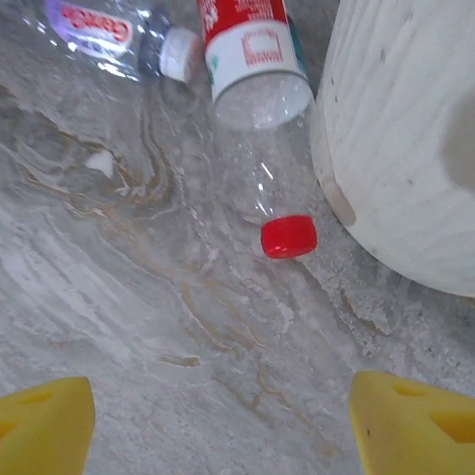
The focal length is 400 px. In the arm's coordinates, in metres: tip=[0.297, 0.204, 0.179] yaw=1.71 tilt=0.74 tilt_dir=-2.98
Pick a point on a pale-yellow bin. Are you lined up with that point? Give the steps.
Pale-yellow bin: at (438, 142)
Spot straight below the gripper: (227, 375)
Offset right in the image ≈ 0.081 m
Offset up in the image ≈ 0.084 m
Image right, in the arm's axes = (cos(yaw), sin(yaw)) = (cos(1.71), sin(1.71)) = (-0.139, 0.990)
Image up, in the arm's axes = (-sin(yaw), cos(yaw)) = (-0.990, -0.139)
Move = offset right × image right + offset up × image up = 0.081 × (-0.139, 0.990) + 0.084 × (-0.990, -0.139) = (-0.094, 0.069) m
New position = tip + move = (0.297, 0.204) + (-0.094, 0.069) = (0.203, 0.273) m
Distance to move = √((-0.094)² + 0.069²) = 0.117 m
Lined up (within 0.02 m)? 0.117 ≥ 0.02, so no
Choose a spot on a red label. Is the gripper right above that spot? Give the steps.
Red label: at (255, 50)
Spot straight below the gripper: (227, 375)
Offset right in the image ≈ 0.021 m
Offset up in the image ≈ 0.182 m
Image right, in the arm's axes = (cos(yaw), sin(yaw)) = (cos(1.71), sin(1.71)) = (-0.139, 0.990)
Image up, in the arm's axes = (-sin(yaw), cos(yaw)) = (-0.990, -0.139)
Move = offset right × image right + offset up × image up = 0.021 × (-0.139, 0.990) + 0.182 × (-0.990, -0.139) = (-0.183, -0.005) m
New position = tip + move = (0.297, 0.204) + (-0.183, -0.005) = (0.114, 0.199) m
Distance to move = √((-0.183)² + (-0.005)²) = 0.183 m
Lined up (within 0.02 m)? 0.183 ≥ 0.02, so no
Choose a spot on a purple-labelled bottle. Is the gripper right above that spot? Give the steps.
Purple-labelled bottle: at (99, 26)
Spot straight below the gripper: (227, 375)
Offset right in the image ≈ -0.075 m
Offset up in the image ≈ 0.213 m
Image right, in the arm's axes = (cos(yaw), sin(yaw)) = (cos(1.71), sin(1.71)) = (-0.139, 0.990)
Image up, in the arm's axes = (-sin(yaw), cos(yaw)) = (-0.990, -0.139)
Move = offset right × image right + offset up × image up = -0.075 × (-0.139, 0.990) + 0.213 × (-0.990, -0.139) = (-0.200, -0.104) m
New position = tip + move = (0.297, 0.204) + (-0.200, -0.104) = (0.097, 0.100) m
Distance to move = √((-0.200)² + (-0.104)²) = 0.225 m
Lined up (within 0.02 m)? 0.225 ≥ 0.02, so no
